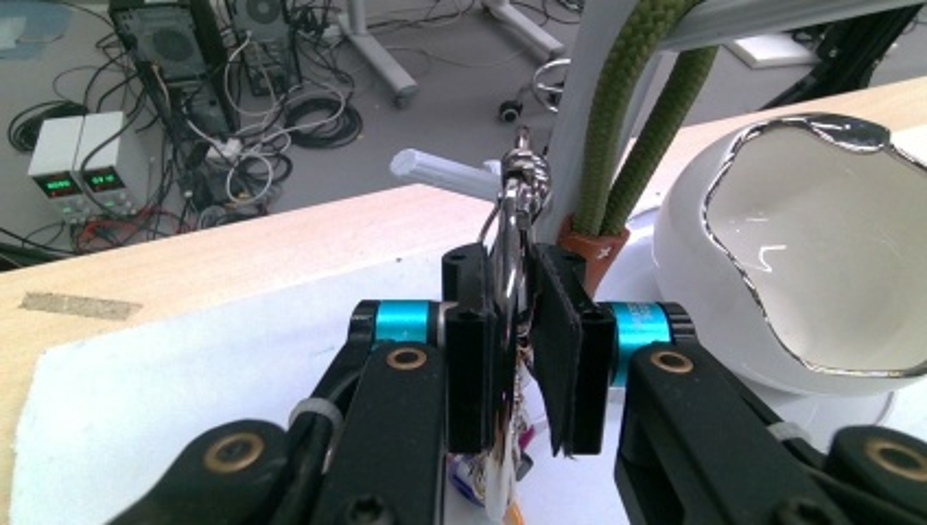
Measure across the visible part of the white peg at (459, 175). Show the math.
True span ≈ 2.6 cm
Edge pixels: (389, 166), (500, 181)
Span in the image = √((500 - 389)² + (181 - 166)²) = 112 px
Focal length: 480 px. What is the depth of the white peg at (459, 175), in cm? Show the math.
Depth = focal length · true span / span in the image = 480 · 2.6 / 112 = 11.1 cm
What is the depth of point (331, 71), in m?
1.56
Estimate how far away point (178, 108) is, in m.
1.21
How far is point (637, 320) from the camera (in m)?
0.08
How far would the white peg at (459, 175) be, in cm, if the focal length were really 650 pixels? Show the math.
Depth = focal length · true span / span in the image = 650 · 2.6 / 112 = 15.1 cm
